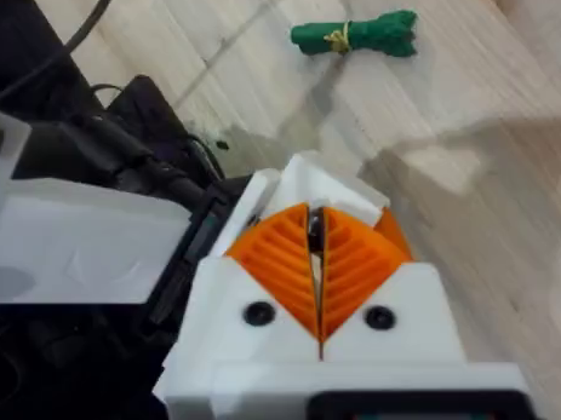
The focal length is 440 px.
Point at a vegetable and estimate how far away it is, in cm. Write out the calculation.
Position in the image: (353, 36)
Endpoints: (290, 33), (414, 33)
Apparent size = 414 − 290 = 124 px
Real size ≈ 10.1 cm
Distance = focal length × real size / apparent size = 440 × 10.1 / 124 = 35.8 cm
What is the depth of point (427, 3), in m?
0.35
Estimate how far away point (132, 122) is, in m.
0.46
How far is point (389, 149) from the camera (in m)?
0.38
